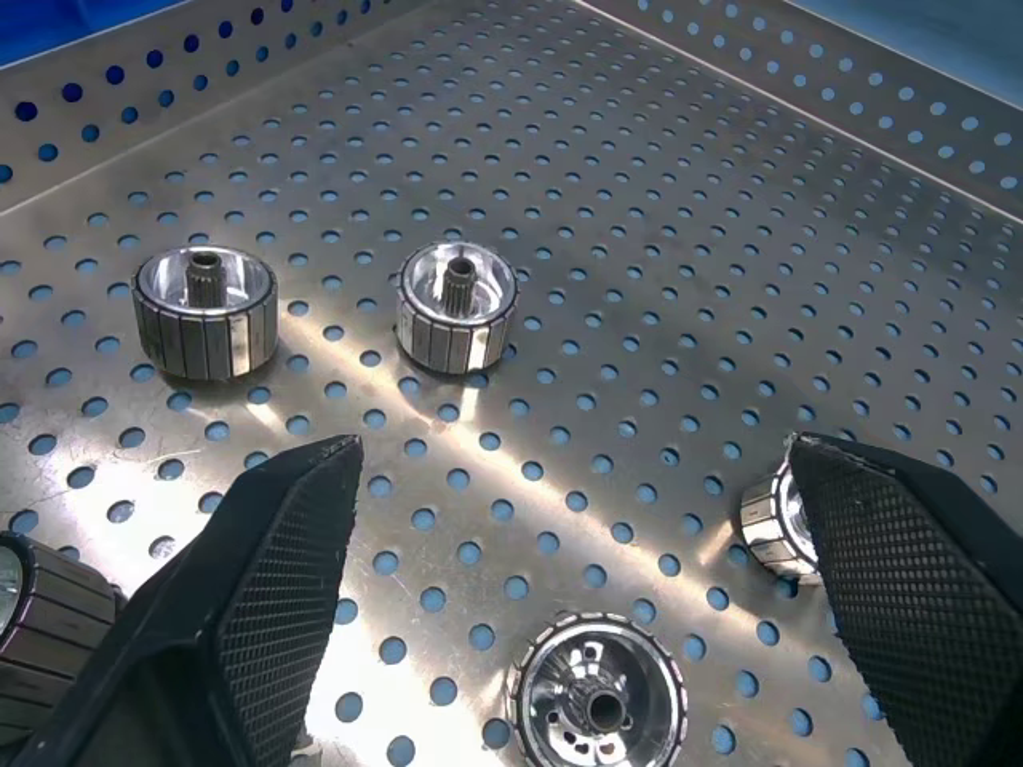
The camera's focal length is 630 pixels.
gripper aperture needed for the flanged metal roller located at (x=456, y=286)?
3.4 centimetres
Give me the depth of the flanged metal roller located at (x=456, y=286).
19.1 centimetres
